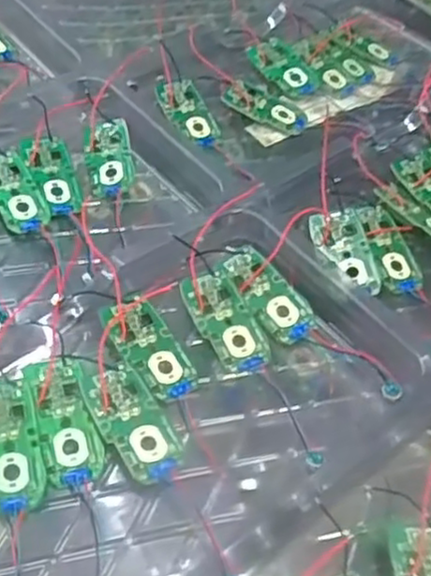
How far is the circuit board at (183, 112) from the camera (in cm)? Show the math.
Opposite edges: (163, 79), (204, 146)
True size ≈ 3.4 cm
Size in pixels = √((204 - 163)² + (146 - 79)²) = 79 px
Focal length ≈ 710 px
Depth = focal length × true size / size in pixels = 710 × 3.4 / 79 = 30.6 cm
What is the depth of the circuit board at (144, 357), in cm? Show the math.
Opposite edges: (112, 306), (176, 399)
True size ≈ 3.7 cm
Size in pixels = √((176 - 112)² + (399 - 306)²) = 113 px
Depth = focal length × true size / size in pixels = 710 × 3.7 / 113 = 23.2 cm
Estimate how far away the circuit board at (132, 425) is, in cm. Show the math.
Opposite edges: (85, 364), (167, 480)
True size ≈ 4.2 cm
Size in pixels = √((167 - 85)² + (480 - 364)²) = 142 px
Depth = focal length × true size / size in pixels = 710 × 4.2 / 142 = 21.0 cm
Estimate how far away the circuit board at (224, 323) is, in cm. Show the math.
Opposite edges: (188, 278), (251, 372)
True size ≈ 3.8 cm
Size in pixels = √((251 - 188)² + (372 - 278)²) = 113 px
Depth = focal length × true size / size in pixels = 710 × 3.8 / 113 = 23.9 cm
